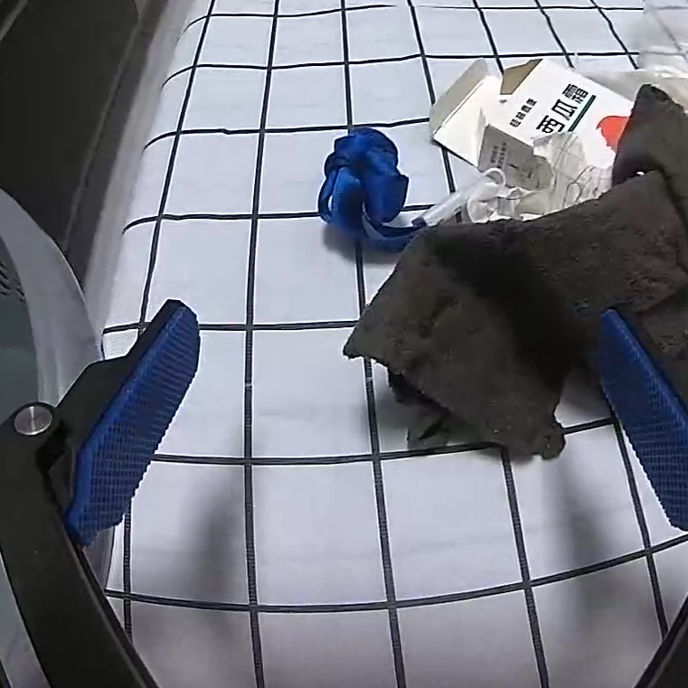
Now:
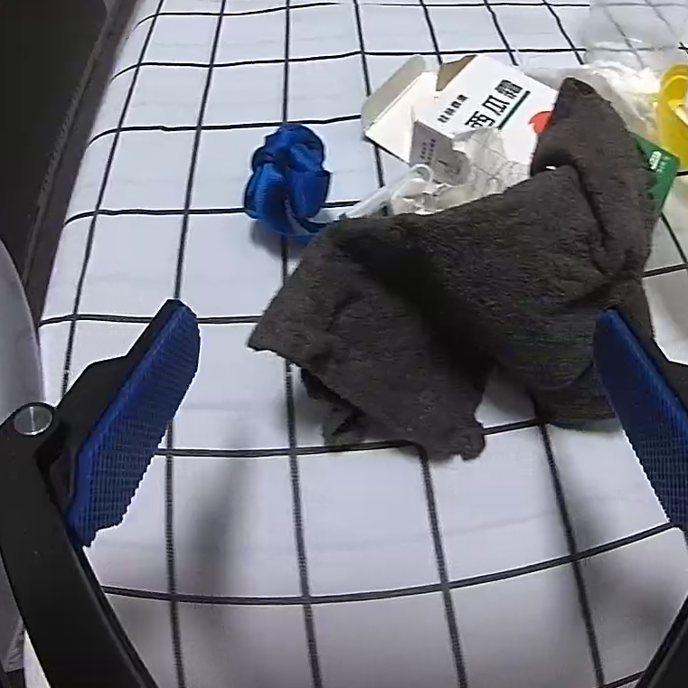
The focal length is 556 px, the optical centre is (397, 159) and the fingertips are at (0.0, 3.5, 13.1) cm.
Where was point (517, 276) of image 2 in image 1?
[609, 278]
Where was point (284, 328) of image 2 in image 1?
[383, 334]
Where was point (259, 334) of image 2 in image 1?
[357, 340]
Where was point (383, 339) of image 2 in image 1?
[474, 342]
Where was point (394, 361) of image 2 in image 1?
[483, 364]
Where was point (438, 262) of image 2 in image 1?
[537, 266]
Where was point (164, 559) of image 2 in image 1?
[244, 565]
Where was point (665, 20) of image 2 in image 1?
out of view
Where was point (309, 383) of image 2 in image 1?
[399, 388]
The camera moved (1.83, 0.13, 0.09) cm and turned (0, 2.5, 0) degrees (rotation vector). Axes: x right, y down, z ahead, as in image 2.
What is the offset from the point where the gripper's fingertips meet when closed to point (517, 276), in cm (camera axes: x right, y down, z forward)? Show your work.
Same point in image 1: (609, 278)
Lens distortion: too large to triangulate
Depth ≈ 13.0 cm
Right of the camera = (x − centre x) × depth / focal length = (517 − 397) × 13.0 / 556 = 2.8 cm
Down from the camera = (y − centre y) × depth / focal length = (276 − 159) × 13.0 / 556 = 2.7 cm
Offset = (right, down, depth) − fingertips = (2.8, 2.7, 13.0) − (0.0, 3.5, 13.1) = (2.8, -0.8, -0.1) cm
Between the fingers? maybe
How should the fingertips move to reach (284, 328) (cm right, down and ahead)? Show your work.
Same point in image 1: (383, 334)
Lens distortion: small
Corrected for the turn = (383, 334) rotated by (0, -2.5, 0) degrees = (359, 334)
Disparity in x = 359 − 284 = 75 px
Pixels from centre = 359 − 397 = -38 px
Depth = (focal length × move right − pixels from centre × move ahead) / disparity = (556 × 1.83 − (-38) × 0.09) / 75 = (1017.48 − (-3.42)) / 75 = 1020.9 / 75 = 13.6 cm
Right of the camera ≈ -2.9 cm
Down from the camera ≈ 4.3 cm
Offset = (right, down, depth) − fingertips = (-2.9, 4.3, 13.6) − (0.0, 3.5, 13.1) = (-2.9, 0.8, 0.5) cm
Between the fingers? maybe
